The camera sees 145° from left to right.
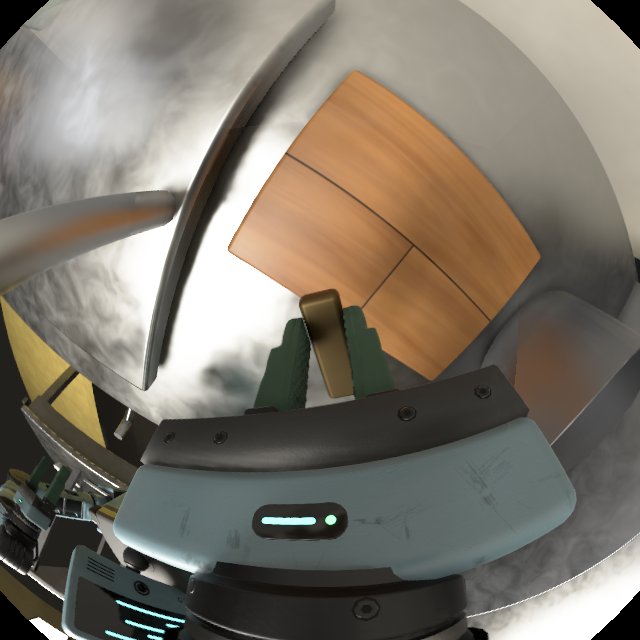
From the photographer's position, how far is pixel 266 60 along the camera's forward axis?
0.422ft

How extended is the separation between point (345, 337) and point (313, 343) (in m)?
0.020

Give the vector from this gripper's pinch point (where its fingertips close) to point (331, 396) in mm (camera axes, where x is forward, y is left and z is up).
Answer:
(21, -4, -51)

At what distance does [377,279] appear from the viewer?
10.26 inches

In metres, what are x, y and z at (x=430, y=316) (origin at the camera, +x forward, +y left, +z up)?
(0.280, -0.131, 0.004)

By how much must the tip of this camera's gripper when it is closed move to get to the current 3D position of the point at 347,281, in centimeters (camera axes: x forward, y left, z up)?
(11.0, -2.5, 4.4)

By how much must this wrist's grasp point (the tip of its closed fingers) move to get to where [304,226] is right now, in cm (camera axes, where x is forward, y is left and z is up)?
(8.4, 1.9, 9.6)

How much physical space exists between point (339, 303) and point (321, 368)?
1.84 inches

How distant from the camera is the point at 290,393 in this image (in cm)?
9.4

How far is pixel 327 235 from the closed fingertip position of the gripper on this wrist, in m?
0.124

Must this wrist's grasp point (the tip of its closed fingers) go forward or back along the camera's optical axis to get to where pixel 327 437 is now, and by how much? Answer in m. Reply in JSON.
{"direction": "back", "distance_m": 0.097}

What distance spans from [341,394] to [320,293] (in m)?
0.075

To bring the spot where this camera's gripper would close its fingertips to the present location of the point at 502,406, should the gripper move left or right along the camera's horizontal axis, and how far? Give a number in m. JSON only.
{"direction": "right", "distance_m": 0.039}

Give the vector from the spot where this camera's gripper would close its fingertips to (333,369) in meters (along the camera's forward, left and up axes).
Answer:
(0.009, -0.005, -0.028)

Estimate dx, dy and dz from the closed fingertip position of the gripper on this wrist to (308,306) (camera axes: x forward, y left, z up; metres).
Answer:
(-0.012, 0.010, 0.011)

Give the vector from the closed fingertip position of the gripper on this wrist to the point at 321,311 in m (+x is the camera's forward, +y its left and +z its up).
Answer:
(-0.010, 0.003, 0.009)

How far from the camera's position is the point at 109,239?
122 millimetres

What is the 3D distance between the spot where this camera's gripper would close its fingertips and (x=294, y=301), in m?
0.141

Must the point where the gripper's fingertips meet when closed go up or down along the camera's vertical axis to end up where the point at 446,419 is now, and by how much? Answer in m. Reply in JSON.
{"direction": "down", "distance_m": 0.019}

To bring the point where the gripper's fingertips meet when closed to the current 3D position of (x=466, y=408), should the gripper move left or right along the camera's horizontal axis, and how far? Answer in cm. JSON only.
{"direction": "right", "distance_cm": 3.1}
